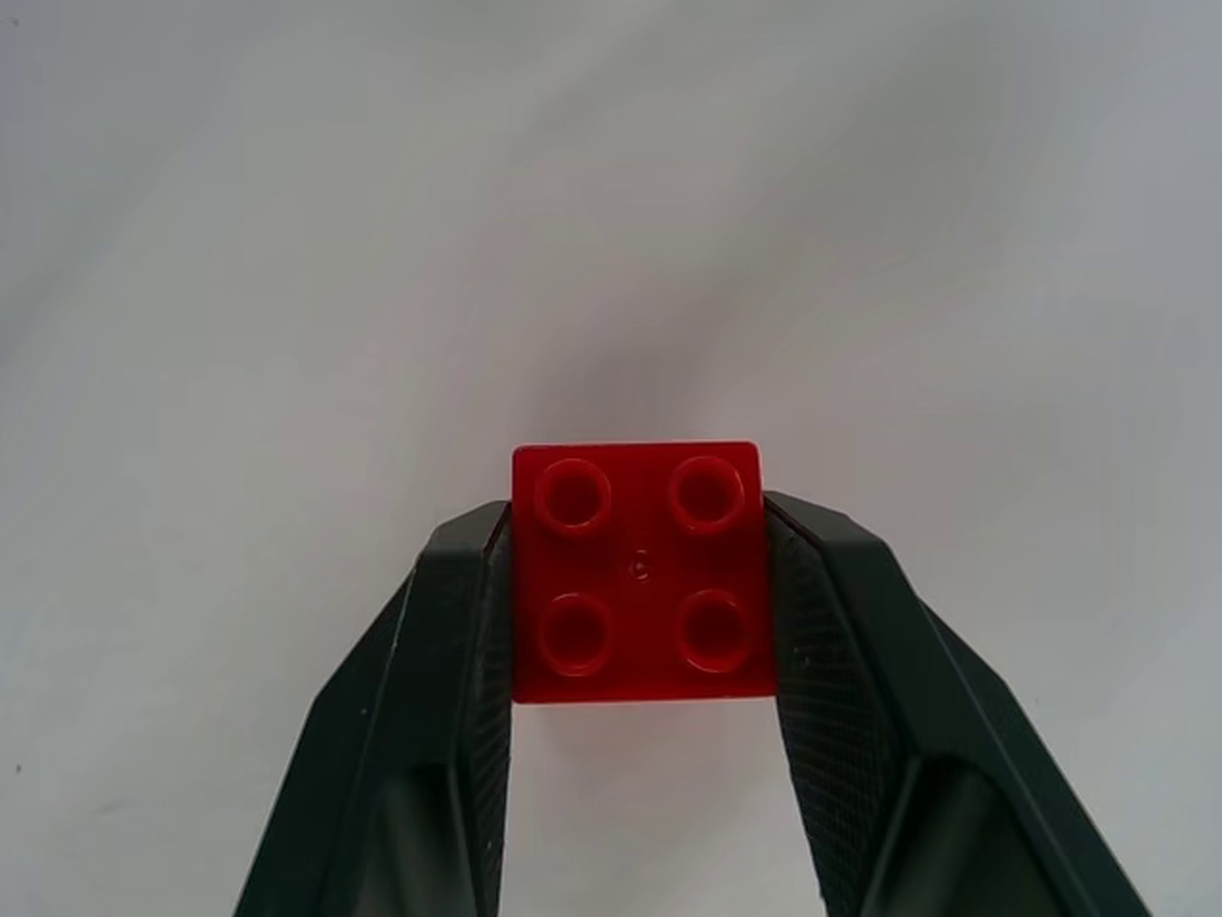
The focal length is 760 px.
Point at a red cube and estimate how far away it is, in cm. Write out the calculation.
Position in the image: (638, 539)
Opposite edges: (641, 446), (645, 700)
Span in the image = √((645 - 641)² + (700 - 446)²) = 254 px
Real span ≈ 3.0 cm
Distance = focal length · real span / span in the image = 760 · 3.0 / 254 = 9.0 cm
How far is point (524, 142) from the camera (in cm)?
15.2
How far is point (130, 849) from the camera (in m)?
0.12
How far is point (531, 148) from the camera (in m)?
0.15
